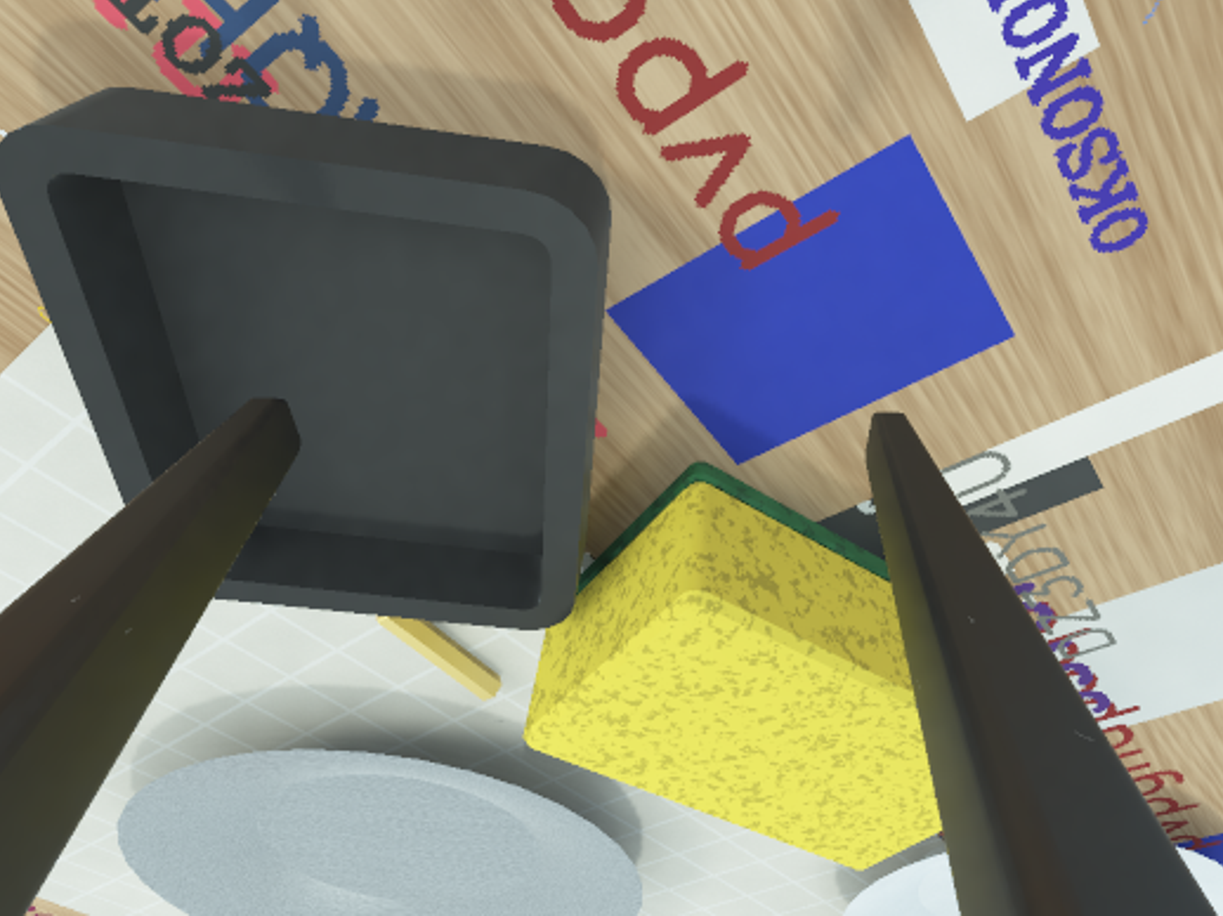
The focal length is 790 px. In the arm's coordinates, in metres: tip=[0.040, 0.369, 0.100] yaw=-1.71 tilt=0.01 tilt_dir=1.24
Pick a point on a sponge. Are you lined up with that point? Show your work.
Sponge: at (742, 676)
Where the gripper would land: (622, 248)
Offset right in the image ~ 0.028 m
Offset up in the image ~ -0.081 m
Image right, in the arm's axes = (cos(yaw), sin(yaw)) = (cos(-1.71), sin(-1.71)) = (-0.139, -0.990)
Image up, in the arm's axes = (-sin(yaw), cos(yaw)) = (0.990, -0.139)
Move = offset right * image right + offset up * image up = 0.028 * (-0.139, -0.990) + (-0.081) * (0.990, -0.139) = (-0.084, -0.016) m
New position = tip + move = (0.040, 0.369) + (-0.084, -0.016) = (-0.044, 0.353) m
Length of the move = sqrt((-0.084)**2 + (-0.016)**2) = 0.086 m
Lined up (within 0.02 m)? 0.086 >= 0.02, so no
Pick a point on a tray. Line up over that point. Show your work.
Tray: at (336, 336)
Where the gripper would land: (622, 248)
Offset right in the image ~ -0.061 m
Offset up in the image ~ -0.020 m
Image right, in the arm's axes = (cos(yaw), sin(yaw)) = (cos(-1.71), sin(-1.71)) = (-0.139, -0.990)
Image up, in the arm's axes = (-sin(yaw), cos(yaw)) = (0.990, -0.139)
Move = offset right * image right + offset up * image up = -0.061 * (-0.139, -0.990) + (-0.020) * (0.990, -0.139) = (-0.011, 0.063) m
New position = tip + move = (0.040, 0.369) + (-0.011, 0.063) = (0.029, 0.432) m
Length of the move = sqrt((-0.011)**2 + 0.063**2) = 0.064 m
Lined up before the move (within 0.02 m)? 0.064 >= 0.02, so no
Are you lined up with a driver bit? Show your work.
Driver bit: at (445, 655)
Where the gripper would land: (622, 248)
Offset right in the image ~ -0.055 m
Offset up in the image ~ -0.128 m
Image right, in the arm's axes = (cos(yaw), sin(yaw)) = (cos(-1.71), sin(-1.71)) = (-0.139, -0.990)
Image up, in the arm's axes = (-sin(yaw), cos(yaw)) = (0.990, -0.139)
Move = offset right * image right + offset up * image up = -0.055 * (-0.139, -0.990) + (-0.128) * (0.990, -0.139) = (-0.119, 0.072) m
New position = tip + move = (0.040, 0.369) + (-0.119, 0.072) = (-0.079, 0.441) m
Length of the move = sqrt((-0.119)**2 + 0.072**2) = 0.139 m
Lined up (within 0.02 m)? 0.139 >= 0.02, so no
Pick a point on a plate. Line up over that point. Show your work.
Plate: at (367, 841)
Where the gripper would land: (622, 248)
Offset right in the image ~ -0.106 m
Offset up in the image ~ -0.251 m
Image right, in the arm's axes = (cos(yaw), sin(yaw)) = (cos(-1.71), sin(-1.71)) = (-0.139, -0.990)
Image up, in the arm's axes = (-sin(yaw), cos(yaw)) = (0.990, -0.139)
Move = offset right * image right + offset up * image up = -0.106 * (-0.139, -0.990) + (-0.251) * (0.990, -0.139) = (-0.234, 0.140) m
New position = tip + move = (0.040, 0.369) + (-0.234, 0.140) = (-0.194, 0.509) m
Length of the move = sqrt((-0.234)**2 + 0.140**2) = 0.273 m
Lined up before the move (within 0.02 m)? 0.273 >= 0.02, so no
